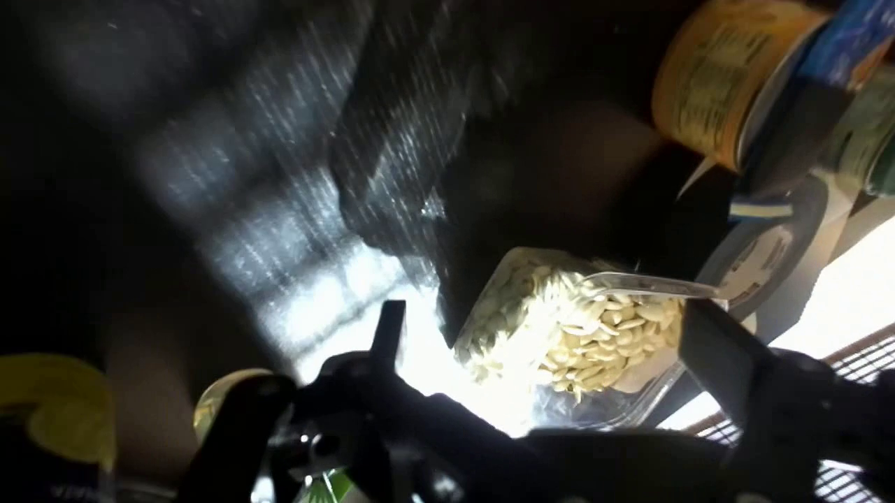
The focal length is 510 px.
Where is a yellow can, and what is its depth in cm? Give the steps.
Pixel: (738, 44)
Endpoints: (678, 33), (778, 94)
Size in the image = √((778 - 678)² + (94 - 33)²) = 117 px
Actual size ≈ 6.2 cm
Distance from the camera = focal length · actual size / size in the image = 510 · 6.2 / 117 = 27.0 cm
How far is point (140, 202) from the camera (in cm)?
19.5
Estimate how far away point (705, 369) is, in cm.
14.7
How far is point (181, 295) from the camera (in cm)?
22.5
